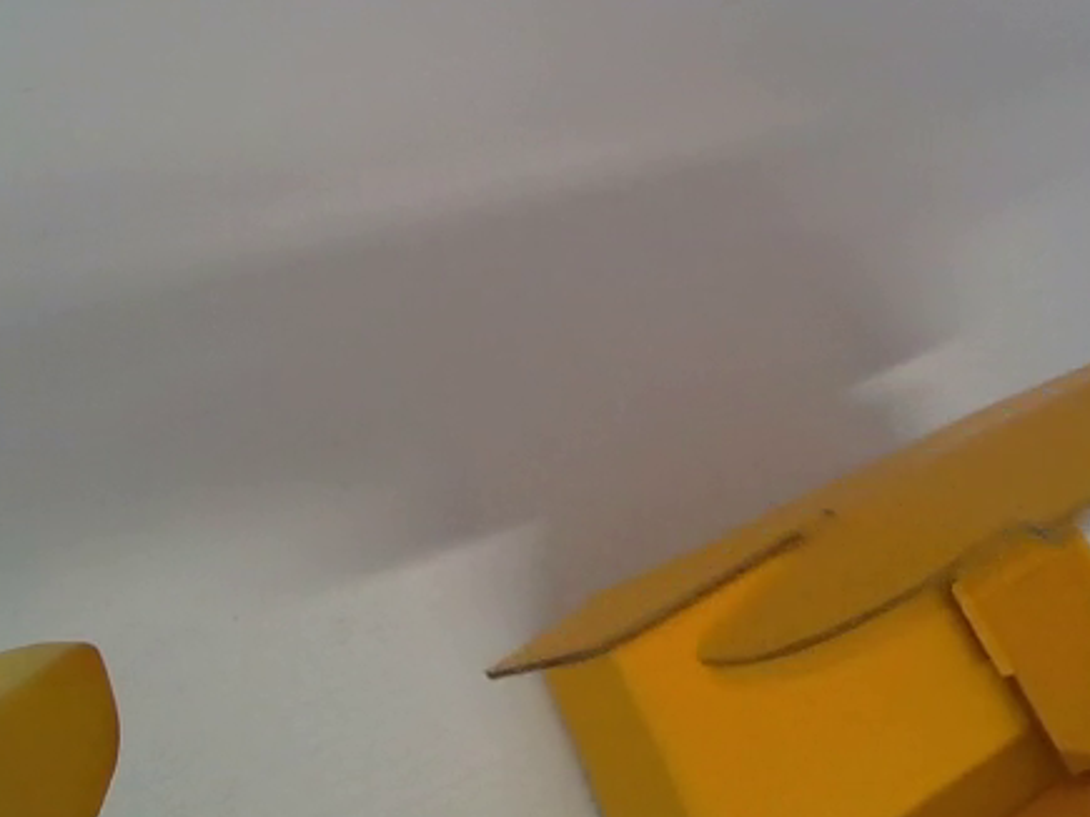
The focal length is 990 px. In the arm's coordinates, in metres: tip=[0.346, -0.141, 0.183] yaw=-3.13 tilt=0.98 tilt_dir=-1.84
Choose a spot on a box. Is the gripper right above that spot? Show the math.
Box: pixel (840, 743)
Where the gripper would land: (338, 766)
Offset right in the image ≈ 0.144 m
Offset up in the image ≈ 0.009 m
Image right, in the arm's axes = (cos(yaw), sin(yaw)) = (cos(-3.13), sin(-3.13)) = (-1.000, -0.012)
Image up, in the arm's axes = (-sin(yaw), cos(yaw)) = (0.012, -1.000)
Move = offset right * image right + offset up * image up = 0.144 * (-1.000, -0.012) + 0.009 * (0.012, -1.000) = (-0.144, -0.011) m
Target = tip + move = (0.346, -0.141) + (-0.144, -0.011) = (0.202, -0.152) m
Length of the move = sqrt((-0.144)^2 + (-0.011)^2) = 0.144 m
Lined up (within 0.02 m)? 0.144 >= 0.02, so no
